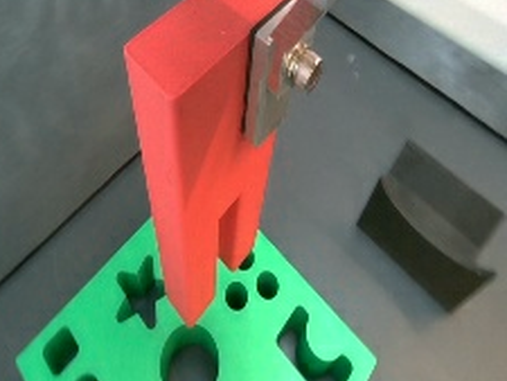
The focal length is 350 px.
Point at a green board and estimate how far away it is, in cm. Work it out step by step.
Location: (264, 379)
Edge pixels: (34, 335), (357, 335)
Apparent span = 357 - 34 = 323 px
Physical span ≈ 29.3 cm
Distance = focal length * physical span / apparent span = 350 * 29.3 / 323 = 31.7 cm
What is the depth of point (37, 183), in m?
0.39
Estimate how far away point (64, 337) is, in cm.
32.9
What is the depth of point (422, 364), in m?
0.35
